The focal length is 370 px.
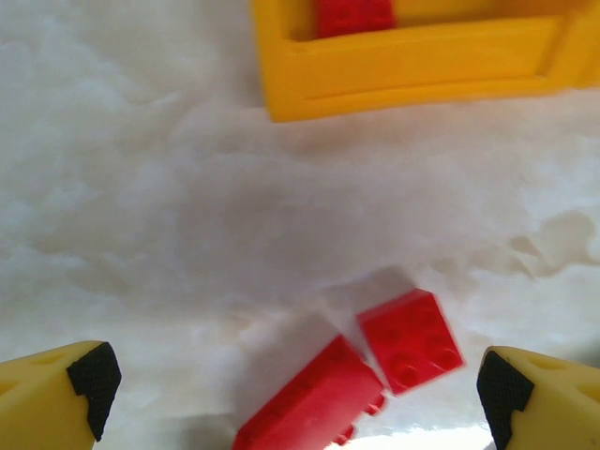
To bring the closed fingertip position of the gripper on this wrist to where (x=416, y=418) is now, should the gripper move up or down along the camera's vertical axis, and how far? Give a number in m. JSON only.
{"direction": "down", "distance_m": 0.049}

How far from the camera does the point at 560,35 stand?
0.415ft

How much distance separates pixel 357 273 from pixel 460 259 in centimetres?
4.7

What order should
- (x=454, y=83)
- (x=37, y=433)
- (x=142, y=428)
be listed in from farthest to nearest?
(x=142, y=428), (x=454, y=83), (x=37, y=433)

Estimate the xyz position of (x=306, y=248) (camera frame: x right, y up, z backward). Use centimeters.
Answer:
(0.6, -0.9, -16.7)

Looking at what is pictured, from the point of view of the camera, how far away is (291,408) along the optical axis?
0.135 meters

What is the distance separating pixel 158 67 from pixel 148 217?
71 mm

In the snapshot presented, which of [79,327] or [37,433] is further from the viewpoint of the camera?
[79,327]

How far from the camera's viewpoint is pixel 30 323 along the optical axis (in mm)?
165

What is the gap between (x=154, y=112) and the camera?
0.564ft

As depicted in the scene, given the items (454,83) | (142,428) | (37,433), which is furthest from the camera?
(142,428)

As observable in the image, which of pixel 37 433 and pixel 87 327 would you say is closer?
pixel 37 433

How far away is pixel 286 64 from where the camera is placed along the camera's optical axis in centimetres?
12.6

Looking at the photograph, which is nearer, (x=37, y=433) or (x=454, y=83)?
(x=37, y=433)

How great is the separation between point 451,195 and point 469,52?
2.44 inches

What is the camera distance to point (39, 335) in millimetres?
165

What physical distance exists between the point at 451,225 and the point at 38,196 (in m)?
0.190

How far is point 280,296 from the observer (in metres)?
0.165

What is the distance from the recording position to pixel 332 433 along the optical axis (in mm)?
132

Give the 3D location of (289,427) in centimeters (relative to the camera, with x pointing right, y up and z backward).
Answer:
(-0.2, -7.2, -13.2)

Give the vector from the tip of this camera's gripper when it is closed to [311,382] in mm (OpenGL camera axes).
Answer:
(6, -25, -48)

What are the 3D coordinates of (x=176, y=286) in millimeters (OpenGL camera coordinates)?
(-53, -26, -166)

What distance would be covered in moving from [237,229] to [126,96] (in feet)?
0.271

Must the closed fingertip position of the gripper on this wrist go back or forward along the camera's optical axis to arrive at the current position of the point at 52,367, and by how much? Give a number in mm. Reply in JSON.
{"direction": "back", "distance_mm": 19}

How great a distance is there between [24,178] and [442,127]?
0.196 meters

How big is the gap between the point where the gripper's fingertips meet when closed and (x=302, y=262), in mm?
75

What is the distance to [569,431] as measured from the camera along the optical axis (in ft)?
0.213
